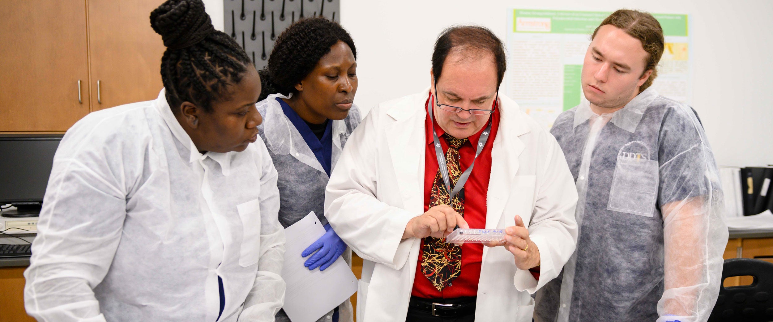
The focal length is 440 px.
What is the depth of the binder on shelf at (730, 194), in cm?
281.4
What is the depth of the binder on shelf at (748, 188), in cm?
279.7
